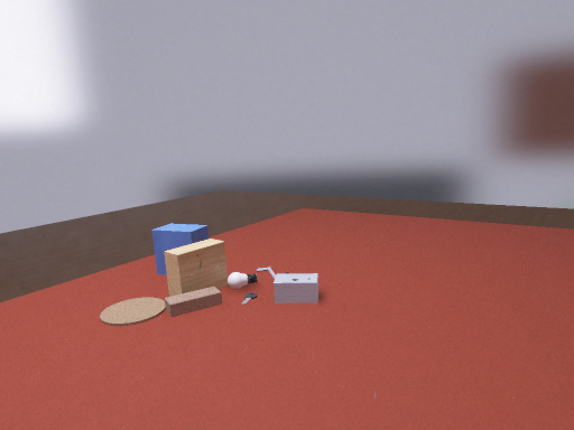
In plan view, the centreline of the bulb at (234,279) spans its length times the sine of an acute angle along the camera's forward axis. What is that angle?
14 degrees

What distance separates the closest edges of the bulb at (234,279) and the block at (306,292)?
4.6 cm

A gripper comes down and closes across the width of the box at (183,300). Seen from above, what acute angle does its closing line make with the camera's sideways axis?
61 degrees

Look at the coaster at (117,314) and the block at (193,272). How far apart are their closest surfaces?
1.5 cm

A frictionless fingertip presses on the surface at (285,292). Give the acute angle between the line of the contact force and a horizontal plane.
0 degrees

